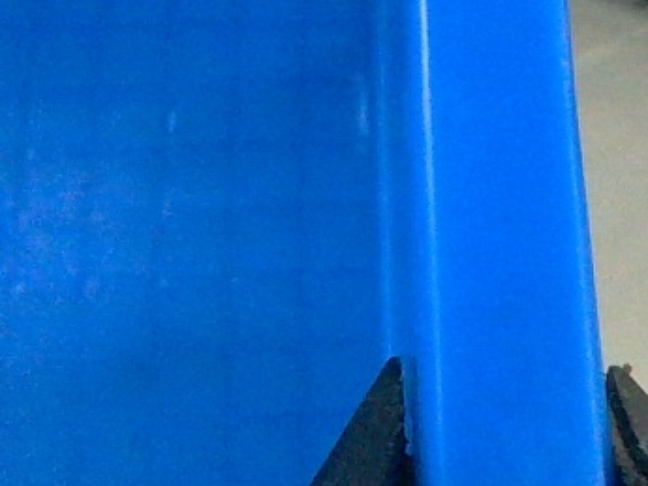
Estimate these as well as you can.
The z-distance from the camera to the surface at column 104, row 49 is 25.1 cm.
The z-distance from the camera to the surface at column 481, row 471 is 6.9 cm.
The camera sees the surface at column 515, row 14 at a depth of 7.6 cm.
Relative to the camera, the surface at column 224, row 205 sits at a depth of 23.6 cm.
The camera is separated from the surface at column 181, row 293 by 23.1 cm.
